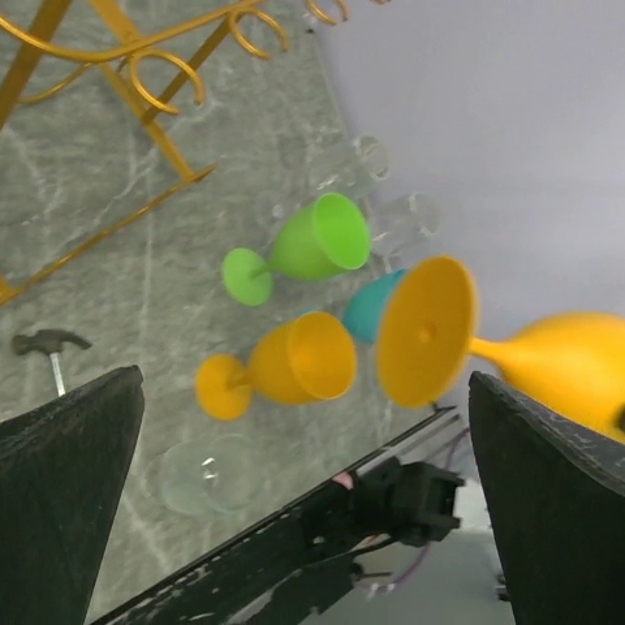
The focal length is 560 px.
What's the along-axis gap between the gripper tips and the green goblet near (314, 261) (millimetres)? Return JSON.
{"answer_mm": 328}

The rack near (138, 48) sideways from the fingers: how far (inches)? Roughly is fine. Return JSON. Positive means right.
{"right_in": -3}

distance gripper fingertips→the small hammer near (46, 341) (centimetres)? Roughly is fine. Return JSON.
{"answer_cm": 42}

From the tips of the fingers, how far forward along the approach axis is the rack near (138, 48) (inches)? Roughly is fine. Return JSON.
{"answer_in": 7}

